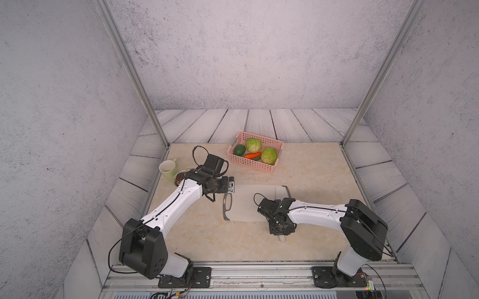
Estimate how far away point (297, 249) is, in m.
0.819
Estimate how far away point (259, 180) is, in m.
1.055
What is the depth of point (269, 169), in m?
1.052
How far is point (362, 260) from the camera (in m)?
0.530
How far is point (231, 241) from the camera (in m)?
0.844
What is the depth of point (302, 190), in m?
1.013
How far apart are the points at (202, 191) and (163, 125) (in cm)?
75.3
